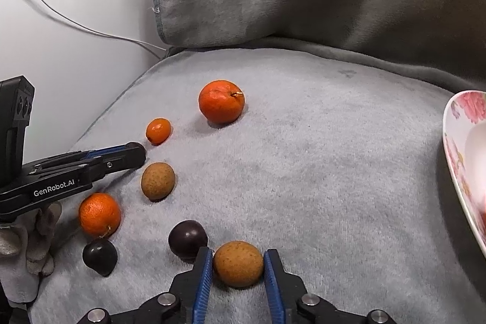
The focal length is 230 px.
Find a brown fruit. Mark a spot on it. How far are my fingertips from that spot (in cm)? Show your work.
Where the fingertips would meet: at (236, 260), depth ≈ 12.9 cm
Brown fruit: at (238, 263), depth ≈ 11.2 cm
Forward = object depth − fingertip depth = 11.2 − 12.9 = -1.7 cm
Right of the fingertips ≈ 0.1 cm
Down from the fingertips ≈ -0.4 cm
Distance = √(forward² + right² + down²) = √((-1.7)² + 0.1² + (-0.4)²) = 1.7 cm
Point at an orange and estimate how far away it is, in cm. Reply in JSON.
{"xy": [99, 214], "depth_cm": 15.8}
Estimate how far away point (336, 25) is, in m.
0.197
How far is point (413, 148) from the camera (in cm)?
12.9
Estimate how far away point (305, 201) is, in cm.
13.8
